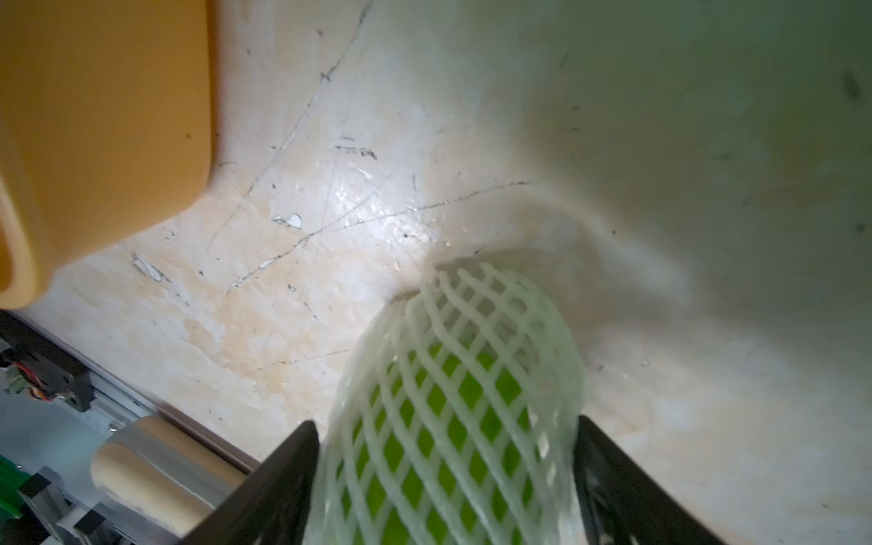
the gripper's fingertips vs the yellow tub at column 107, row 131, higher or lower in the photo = lower
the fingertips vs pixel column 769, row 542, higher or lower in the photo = higher
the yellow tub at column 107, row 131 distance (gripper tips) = 12.5 centimeters
